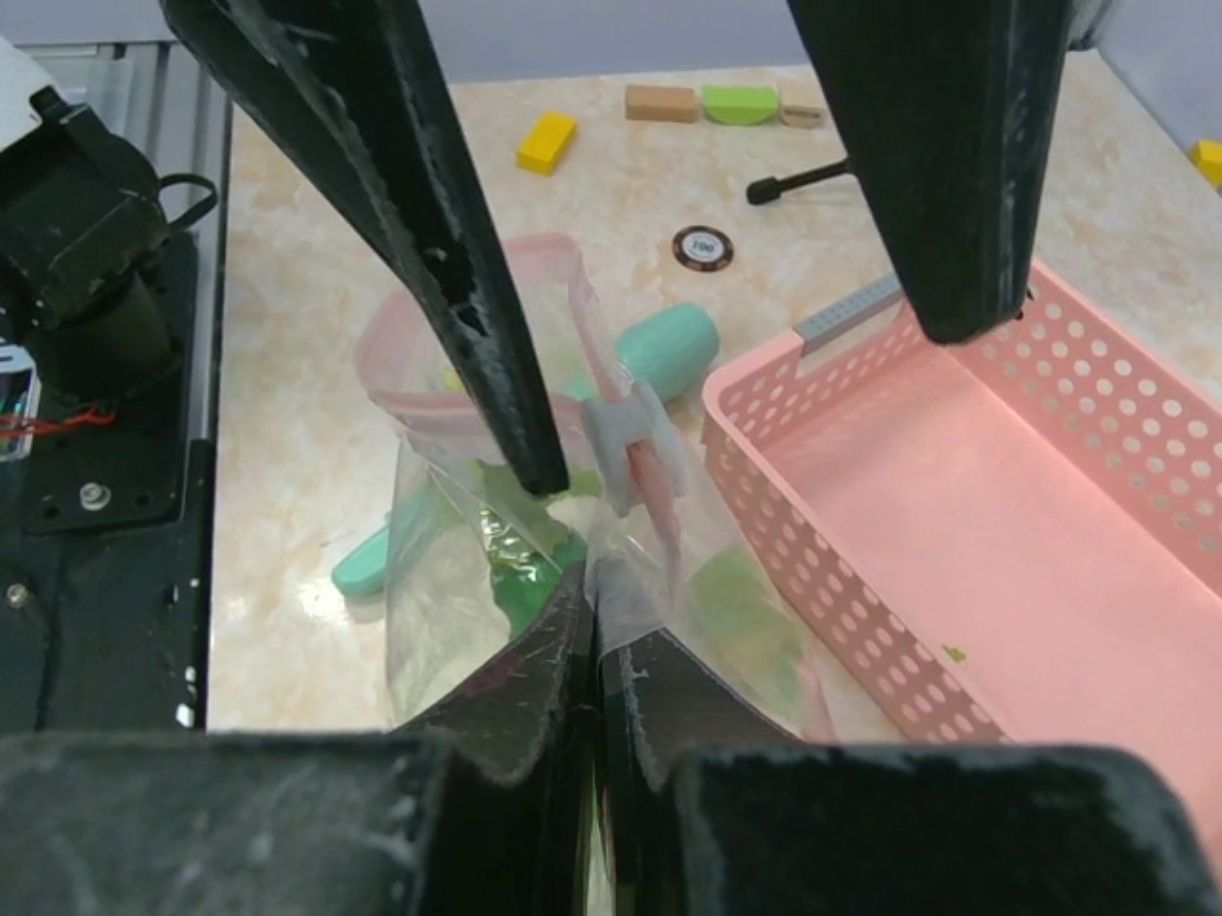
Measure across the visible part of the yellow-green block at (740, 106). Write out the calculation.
Real size ≈ 5.5 cm
Edges: (704, 106), (779, 106)
Size in the image = 779 − 704 = 75 px
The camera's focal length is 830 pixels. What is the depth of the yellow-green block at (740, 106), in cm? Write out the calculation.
Distance from the camera = focal length × real size / size in the image = 830 × 5.5 / 75 = 60.9 cm
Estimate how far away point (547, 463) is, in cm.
9.4
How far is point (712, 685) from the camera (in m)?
0.091
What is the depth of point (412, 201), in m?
0.069
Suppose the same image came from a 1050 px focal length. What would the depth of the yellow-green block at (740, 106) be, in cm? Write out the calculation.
Distance from the camera = focal length × real size / size in the image = 1050 × 5.5 / 75 = 77.0 cm
